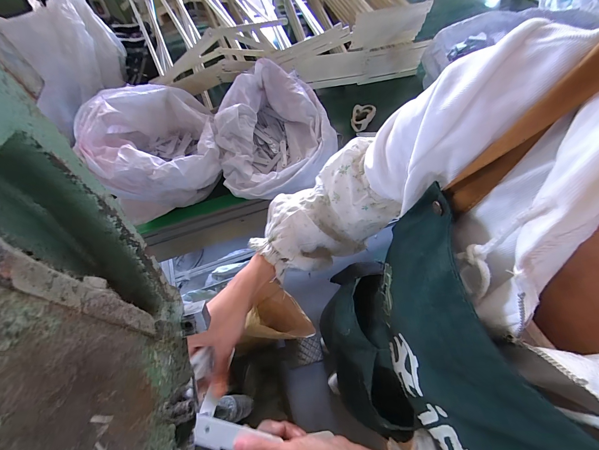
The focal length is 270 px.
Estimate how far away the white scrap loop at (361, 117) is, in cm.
83.7
